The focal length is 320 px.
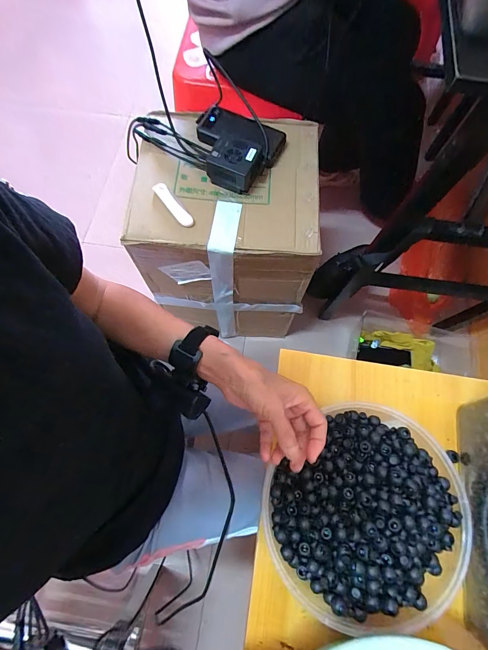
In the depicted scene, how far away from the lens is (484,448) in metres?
0.359

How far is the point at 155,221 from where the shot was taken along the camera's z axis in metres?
0.529

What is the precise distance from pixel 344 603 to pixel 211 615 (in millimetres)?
569

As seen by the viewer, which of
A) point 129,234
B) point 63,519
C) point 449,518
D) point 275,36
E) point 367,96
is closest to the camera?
point 63,519

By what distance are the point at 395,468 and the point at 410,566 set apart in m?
0.096

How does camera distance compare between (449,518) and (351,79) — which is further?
(351,79)

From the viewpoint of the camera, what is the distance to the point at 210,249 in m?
0.521

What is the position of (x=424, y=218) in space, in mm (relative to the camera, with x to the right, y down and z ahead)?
(283, -167, 497)

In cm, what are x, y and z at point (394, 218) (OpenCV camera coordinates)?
(24.9, -17.6, 52.6)

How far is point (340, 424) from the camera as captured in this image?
15.55 inches

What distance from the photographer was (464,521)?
13.80 inches

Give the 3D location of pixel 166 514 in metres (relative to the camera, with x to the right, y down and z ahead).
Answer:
(-0.109, 0.267, 0.447)

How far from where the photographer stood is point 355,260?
0.628 m

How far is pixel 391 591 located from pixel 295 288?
18.90 inches

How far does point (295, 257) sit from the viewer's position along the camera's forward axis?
53.3 centimetres

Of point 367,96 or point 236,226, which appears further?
point 367,96

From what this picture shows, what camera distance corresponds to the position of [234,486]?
0.460 metres

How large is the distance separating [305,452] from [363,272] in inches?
19.54

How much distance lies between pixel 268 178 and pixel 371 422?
0.437m

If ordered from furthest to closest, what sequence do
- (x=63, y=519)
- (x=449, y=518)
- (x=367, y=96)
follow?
(x=367, y=96) > (x=449, y=518) > (x=63, y=519)

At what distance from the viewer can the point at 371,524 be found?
342 mm

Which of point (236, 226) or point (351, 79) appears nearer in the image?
point (236, 226)

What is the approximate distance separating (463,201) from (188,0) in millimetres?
550
